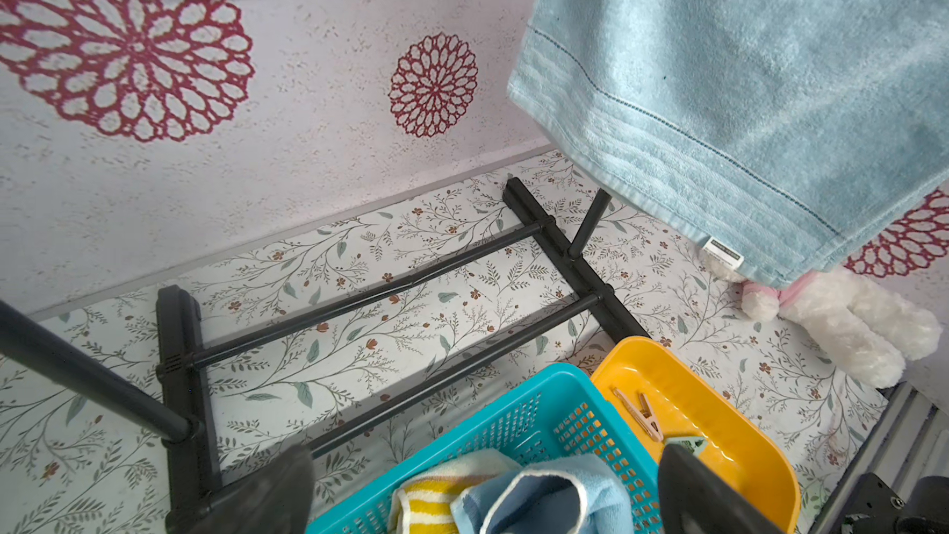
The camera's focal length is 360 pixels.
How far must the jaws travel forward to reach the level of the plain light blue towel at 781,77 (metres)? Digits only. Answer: 0.226
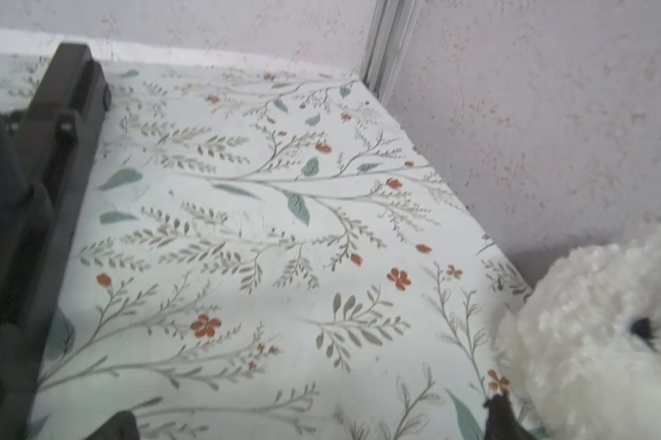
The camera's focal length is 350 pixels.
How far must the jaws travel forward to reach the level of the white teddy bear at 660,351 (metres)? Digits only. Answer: 0.047
